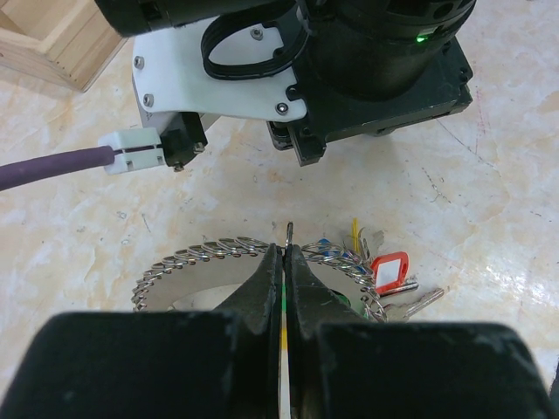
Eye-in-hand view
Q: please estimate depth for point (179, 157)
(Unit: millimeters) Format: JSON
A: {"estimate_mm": 165}
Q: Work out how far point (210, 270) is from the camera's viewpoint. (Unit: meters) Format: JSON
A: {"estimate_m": 0.196}
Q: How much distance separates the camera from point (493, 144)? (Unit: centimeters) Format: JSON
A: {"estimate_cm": 24.2}
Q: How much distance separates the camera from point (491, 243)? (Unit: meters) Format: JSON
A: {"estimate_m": 0.216}
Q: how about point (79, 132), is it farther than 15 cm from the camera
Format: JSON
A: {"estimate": true}
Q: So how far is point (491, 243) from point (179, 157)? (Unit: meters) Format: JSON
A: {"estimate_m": 0.196}
